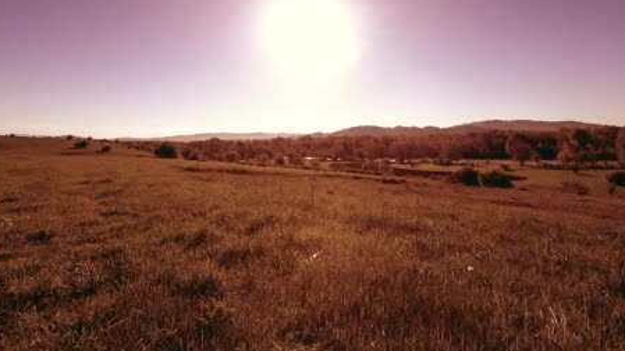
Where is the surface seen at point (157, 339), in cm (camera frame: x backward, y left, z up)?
(-299, 147, -157)

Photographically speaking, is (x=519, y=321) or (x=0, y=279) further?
(x=0, y=279)

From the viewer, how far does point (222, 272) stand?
4902 millimetres

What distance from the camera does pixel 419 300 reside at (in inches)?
152

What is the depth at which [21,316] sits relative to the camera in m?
3.62

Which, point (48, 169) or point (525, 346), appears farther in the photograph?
point (48, 169)

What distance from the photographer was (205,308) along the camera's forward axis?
143 inches

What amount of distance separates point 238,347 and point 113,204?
12.5m

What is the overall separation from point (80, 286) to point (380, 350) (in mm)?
4264

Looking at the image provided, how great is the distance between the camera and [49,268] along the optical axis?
5318 millimetres

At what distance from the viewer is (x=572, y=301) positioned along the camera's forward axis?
4.03 m

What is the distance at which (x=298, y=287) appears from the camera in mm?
4272

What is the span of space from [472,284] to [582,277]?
2.26m

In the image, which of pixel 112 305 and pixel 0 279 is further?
pixel 0 279

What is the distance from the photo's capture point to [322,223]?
9.31m

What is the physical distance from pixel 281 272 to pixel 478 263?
3476 millimetres

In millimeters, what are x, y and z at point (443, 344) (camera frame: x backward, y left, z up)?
(-2867, -1221, -1583)

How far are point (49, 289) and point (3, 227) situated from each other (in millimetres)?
6116

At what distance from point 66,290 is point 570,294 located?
6929mm

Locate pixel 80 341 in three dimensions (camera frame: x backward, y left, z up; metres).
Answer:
(-3.00, 2.22, -1.60)

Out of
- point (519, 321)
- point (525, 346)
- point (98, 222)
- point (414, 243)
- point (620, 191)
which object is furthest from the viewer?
point (620, 191)

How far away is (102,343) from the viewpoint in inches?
120

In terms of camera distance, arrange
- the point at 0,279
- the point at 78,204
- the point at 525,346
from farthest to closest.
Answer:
1. the point at 78,204
2. the point at 0,279
3. the point at 525,346
